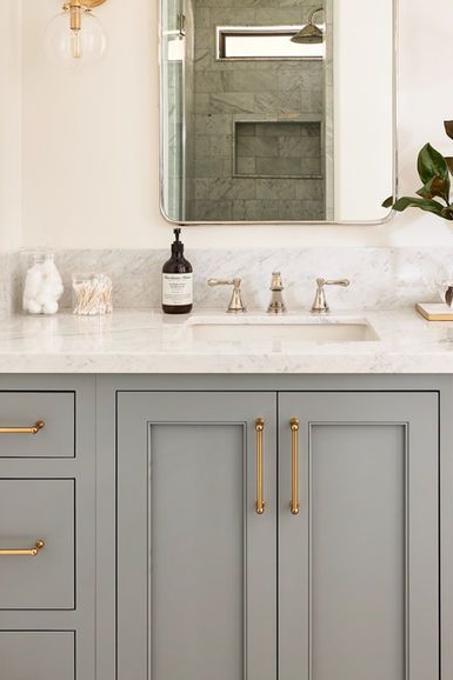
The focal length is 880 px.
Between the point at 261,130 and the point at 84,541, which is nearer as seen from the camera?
the point at 84,541

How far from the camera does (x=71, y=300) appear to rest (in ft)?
7.66

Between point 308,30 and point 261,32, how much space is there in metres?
0.12

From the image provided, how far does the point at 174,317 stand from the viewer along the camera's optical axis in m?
2.19

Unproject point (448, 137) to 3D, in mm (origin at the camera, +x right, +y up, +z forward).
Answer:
(557, 508, 2175)

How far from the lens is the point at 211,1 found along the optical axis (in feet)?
7.29

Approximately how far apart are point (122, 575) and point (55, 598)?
0.44 feet

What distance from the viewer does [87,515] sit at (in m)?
1.69

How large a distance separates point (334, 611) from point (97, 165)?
1269 mm

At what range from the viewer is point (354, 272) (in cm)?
227

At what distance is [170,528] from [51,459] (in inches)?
10.2

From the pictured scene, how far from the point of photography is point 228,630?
1.70 metres

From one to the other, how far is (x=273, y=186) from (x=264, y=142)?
11cm

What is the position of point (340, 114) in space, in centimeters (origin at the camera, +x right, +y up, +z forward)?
(29, 57, 222)

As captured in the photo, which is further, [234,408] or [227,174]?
[227,174]

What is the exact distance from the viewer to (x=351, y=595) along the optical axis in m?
1.68

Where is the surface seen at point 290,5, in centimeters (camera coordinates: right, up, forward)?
(16, 85, 221)

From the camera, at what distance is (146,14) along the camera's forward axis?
7.44 ft

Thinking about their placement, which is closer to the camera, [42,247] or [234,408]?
[234,408]

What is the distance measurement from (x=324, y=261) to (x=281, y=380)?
0.69m

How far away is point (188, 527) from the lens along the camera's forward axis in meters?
1.69
